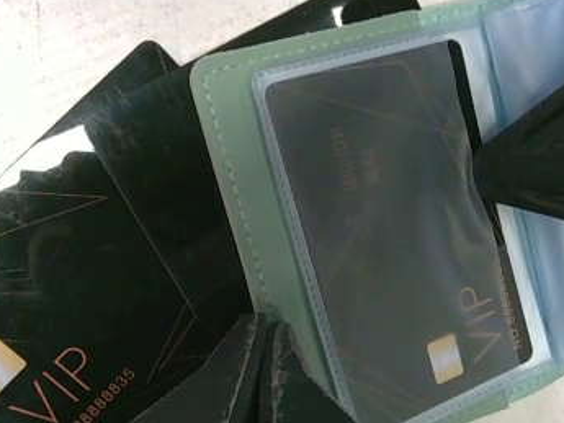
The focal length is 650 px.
[request] how much deeper in the frame is the spot at column 389, row 260 than the spot at column 288, row 387
[reply] about 0.056m
[request] How far back from the lens is the spot at column 316, row 85?
[reply] about 0.151m
[request] What is the depth value of the spot at column 293, row 57?
[reply] about 0.150m
